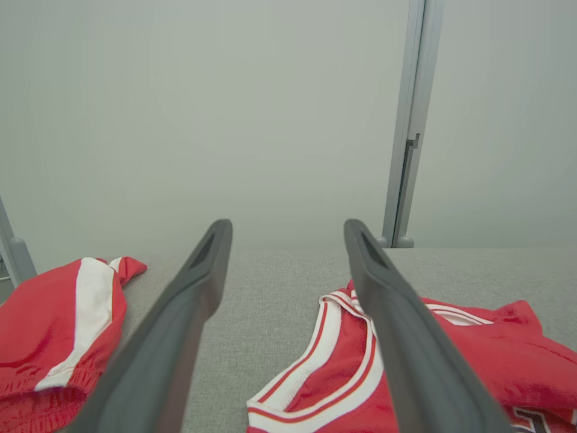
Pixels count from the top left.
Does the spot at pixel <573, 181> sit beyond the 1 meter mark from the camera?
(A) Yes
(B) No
B
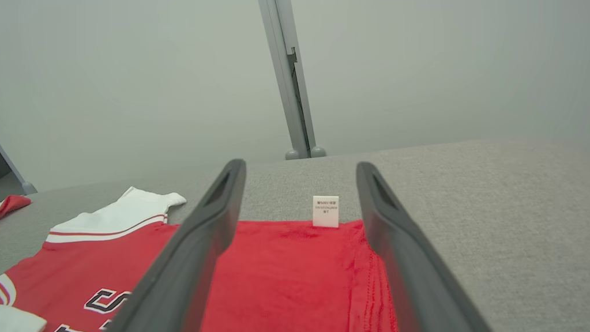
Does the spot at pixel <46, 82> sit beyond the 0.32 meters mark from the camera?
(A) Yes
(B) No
A
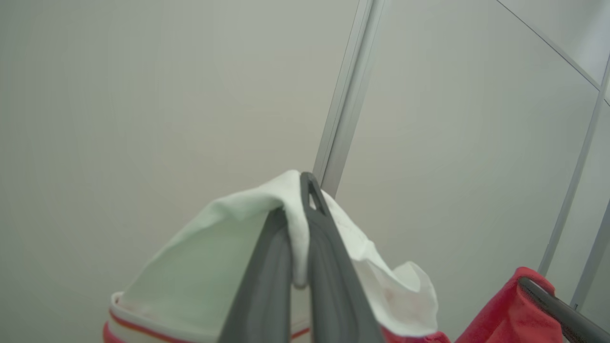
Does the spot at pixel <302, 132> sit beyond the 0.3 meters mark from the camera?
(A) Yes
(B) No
A
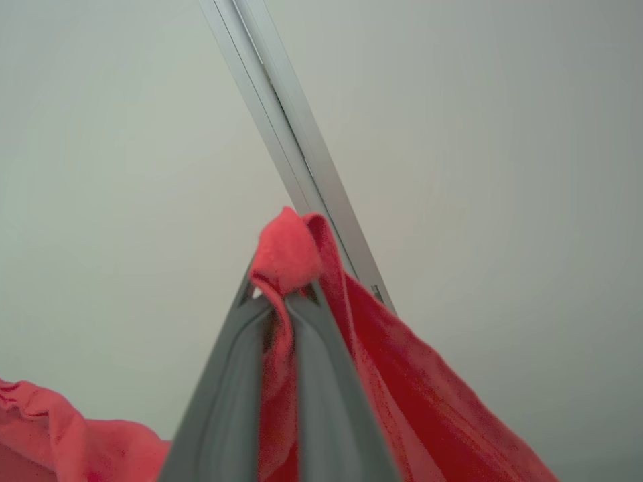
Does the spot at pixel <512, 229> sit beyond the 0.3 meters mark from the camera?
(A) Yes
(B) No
A
